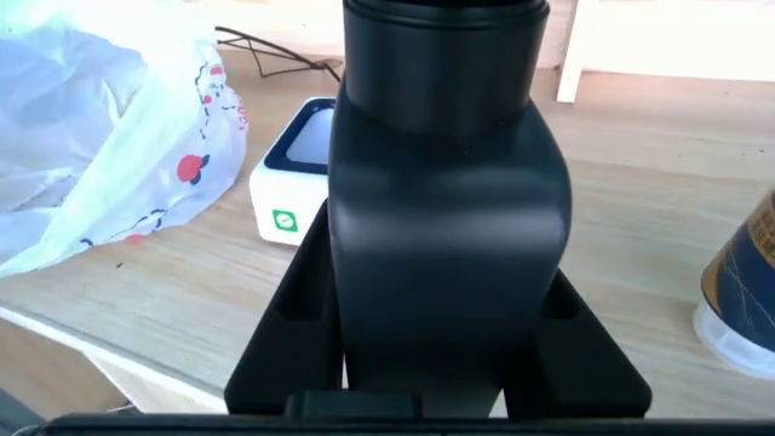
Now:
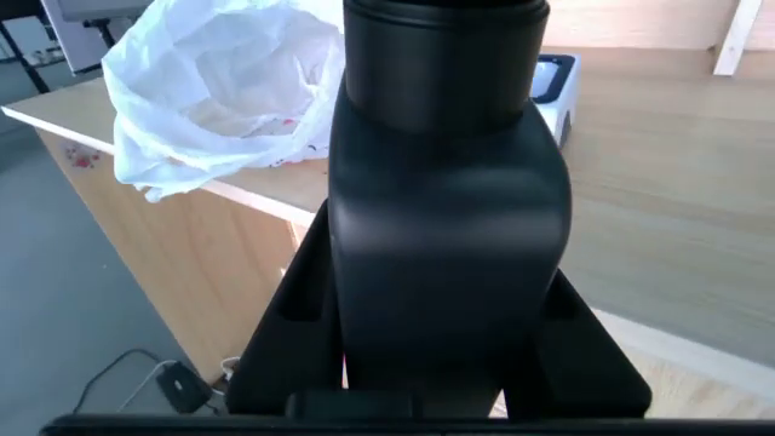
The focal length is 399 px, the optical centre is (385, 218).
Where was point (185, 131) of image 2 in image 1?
out of view
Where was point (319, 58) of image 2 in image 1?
[135, 85]
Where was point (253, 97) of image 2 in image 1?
[43, 141]
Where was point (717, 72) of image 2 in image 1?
[559, 99]
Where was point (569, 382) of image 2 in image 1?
on the gripper
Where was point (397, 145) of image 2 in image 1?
on the gripper
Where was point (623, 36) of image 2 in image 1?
hidden
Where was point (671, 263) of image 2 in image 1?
hidden
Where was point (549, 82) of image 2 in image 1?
hidden
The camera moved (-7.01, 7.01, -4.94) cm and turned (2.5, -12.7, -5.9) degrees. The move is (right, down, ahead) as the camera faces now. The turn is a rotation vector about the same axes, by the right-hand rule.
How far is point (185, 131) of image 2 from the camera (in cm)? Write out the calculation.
Match in image 1: out of view, so can't triangulate
Depth by eye ~ 37.3 cm
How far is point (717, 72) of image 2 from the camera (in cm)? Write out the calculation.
Match in image 1: (559, 99)
Lens distortion: small
With the camera's turn undone = (559, 99) rotated by (-2.5, 12.7, 5.9) degrees = (687, 128)
Parallax in y = 128 - 72 = 56 px
Pixels from centre = 128 - 218 = -90 px
Depth = (focal length * move down - pixels from centre * move ahead) / parallax = (399 * 7.01 - (-90) * (-4.94)) / 56 = (2796.99 - 444.6) / 56 = 2352.39 / 56 = 42.0 cm
